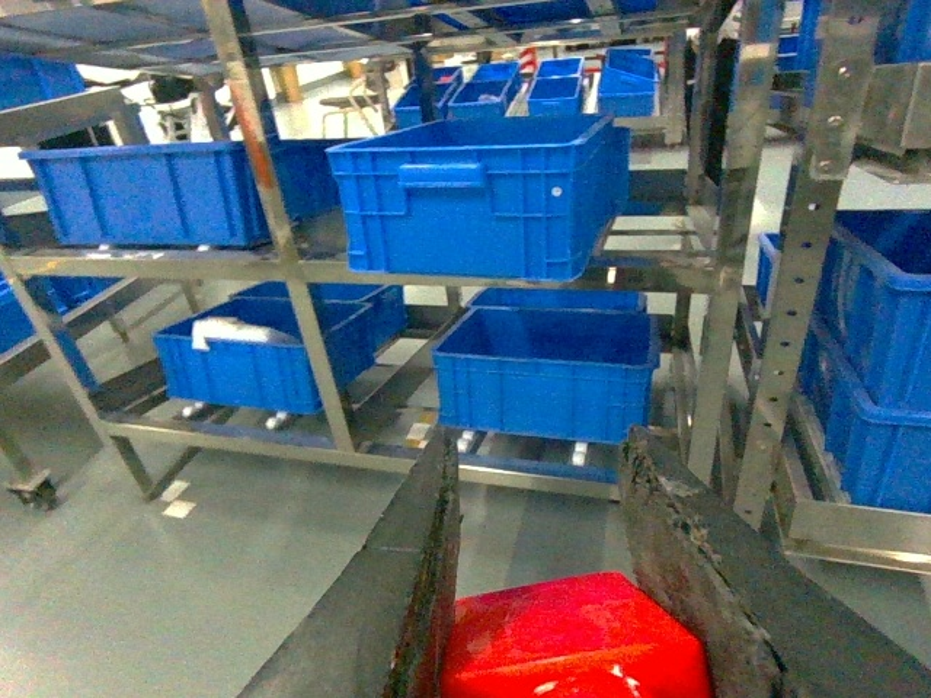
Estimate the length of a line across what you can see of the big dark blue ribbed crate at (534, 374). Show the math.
Physical size ≈ 40.8 cm
Edge pixels: (437, 370), (651, 379)
Apparent size = √((651 - 437)² + (379 - 370)²) = 214 px
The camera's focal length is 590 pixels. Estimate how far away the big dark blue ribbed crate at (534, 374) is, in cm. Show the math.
Depth = focal length · physical size / apparent size = 590 · 40.8 / 214 = 112.5 cm
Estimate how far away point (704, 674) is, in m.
0.070
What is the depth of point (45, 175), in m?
1.088
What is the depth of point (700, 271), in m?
0.787
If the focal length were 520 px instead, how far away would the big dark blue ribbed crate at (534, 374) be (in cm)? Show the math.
Depth = focal length · physical size / apparent size = 520 · 40.8 / 214 = 99.1 cm
